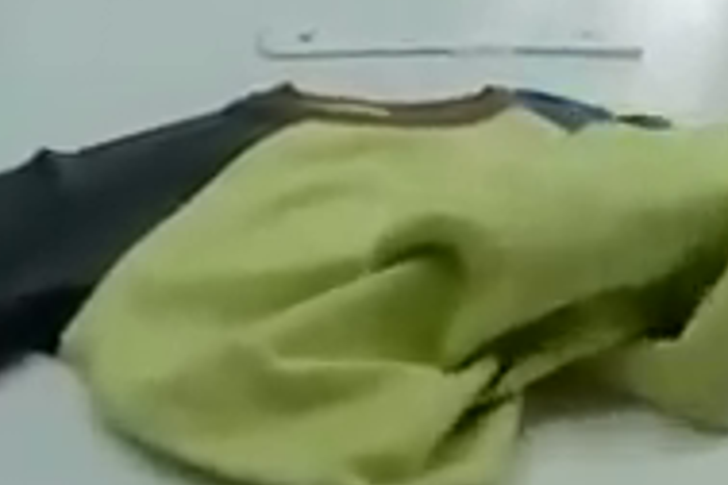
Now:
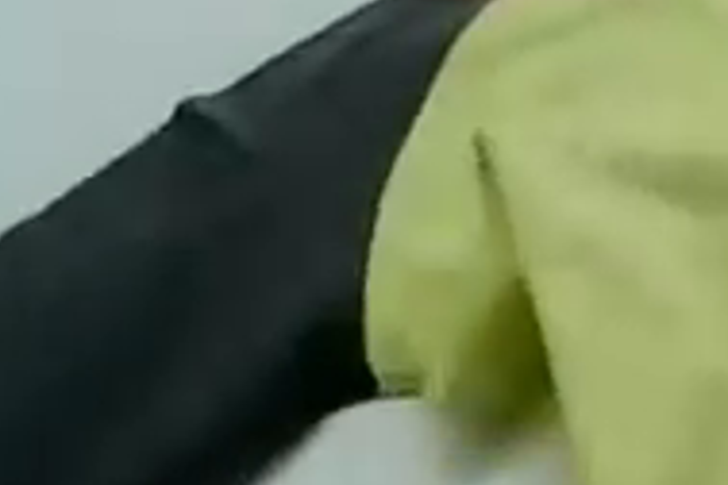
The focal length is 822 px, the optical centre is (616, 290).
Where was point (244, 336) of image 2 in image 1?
[4, 301]
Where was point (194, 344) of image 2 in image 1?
out of view
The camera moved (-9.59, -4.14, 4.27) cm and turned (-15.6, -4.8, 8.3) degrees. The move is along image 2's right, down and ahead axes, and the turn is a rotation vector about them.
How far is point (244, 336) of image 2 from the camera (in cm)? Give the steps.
Same point in image 1: (4, 301)
Lens distortion: too large to triangulate
Estimated depth ≈ 19.1 cm
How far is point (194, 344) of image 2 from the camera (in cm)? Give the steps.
Same point in image 1: out of view, so can't triangulate
Estimated depth ≈ 19.1 cm
